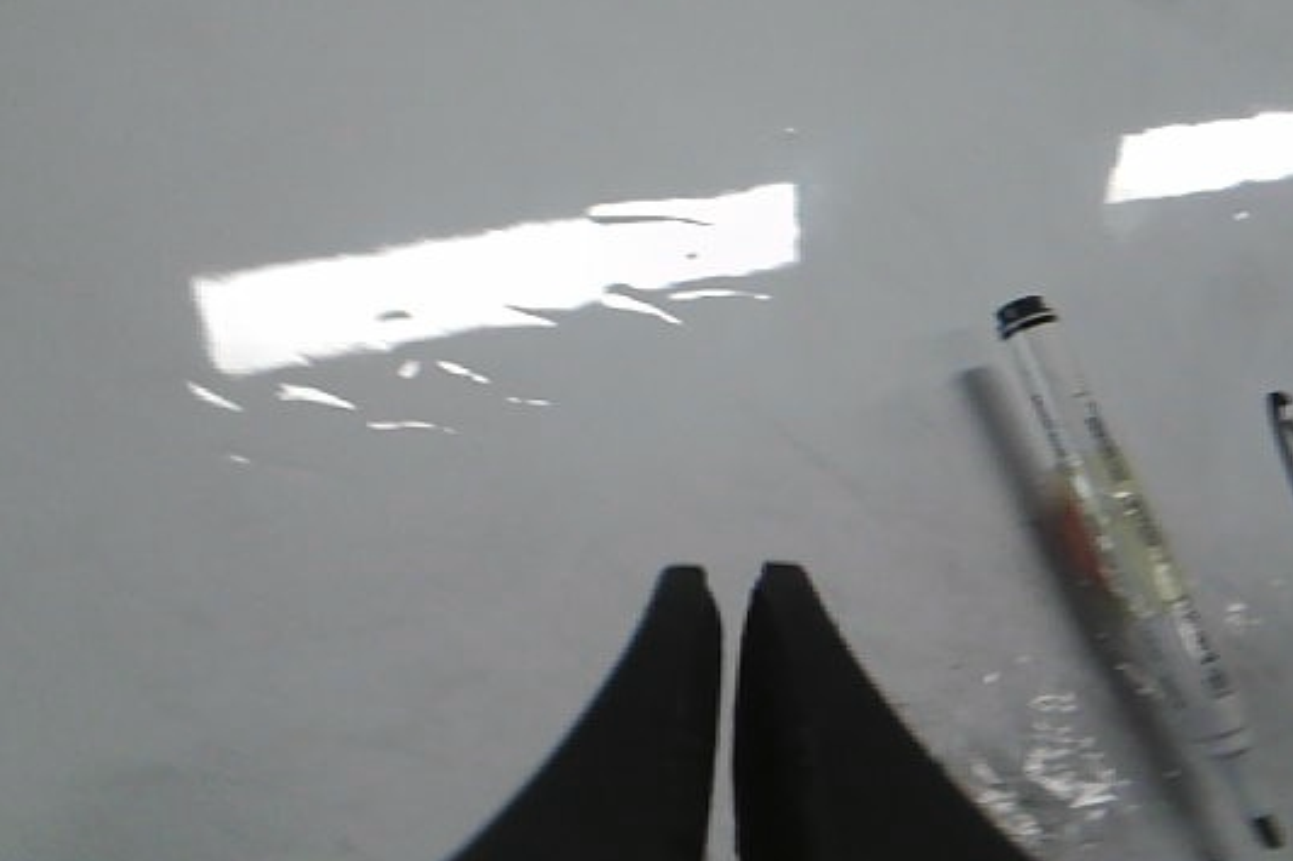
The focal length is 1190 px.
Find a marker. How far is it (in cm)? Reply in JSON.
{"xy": [1136, 566], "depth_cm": 31.5}
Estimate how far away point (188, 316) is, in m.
0.252
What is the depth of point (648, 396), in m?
0.286
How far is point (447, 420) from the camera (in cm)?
26.4
